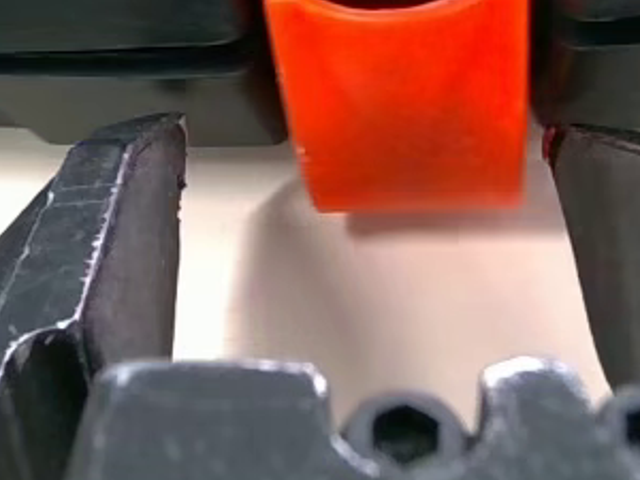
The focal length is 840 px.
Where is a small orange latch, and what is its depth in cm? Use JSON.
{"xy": [402, 92], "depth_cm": 8.9}
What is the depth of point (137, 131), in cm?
9.3
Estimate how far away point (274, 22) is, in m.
0.09
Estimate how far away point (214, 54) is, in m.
0.10
